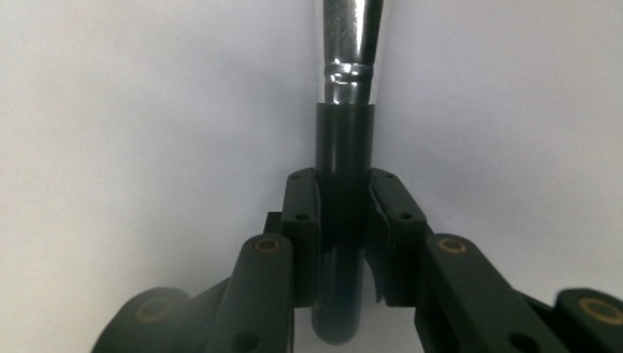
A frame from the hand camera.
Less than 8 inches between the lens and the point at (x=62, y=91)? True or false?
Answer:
true
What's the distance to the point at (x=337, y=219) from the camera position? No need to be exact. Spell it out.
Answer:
three inches
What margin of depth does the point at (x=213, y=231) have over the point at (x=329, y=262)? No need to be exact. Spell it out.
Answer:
one inch
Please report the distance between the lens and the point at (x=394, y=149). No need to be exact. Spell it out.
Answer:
four inches
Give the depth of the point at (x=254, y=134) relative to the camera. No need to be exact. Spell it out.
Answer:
four inches
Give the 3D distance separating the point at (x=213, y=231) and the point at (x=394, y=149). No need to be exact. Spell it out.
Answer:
three inches
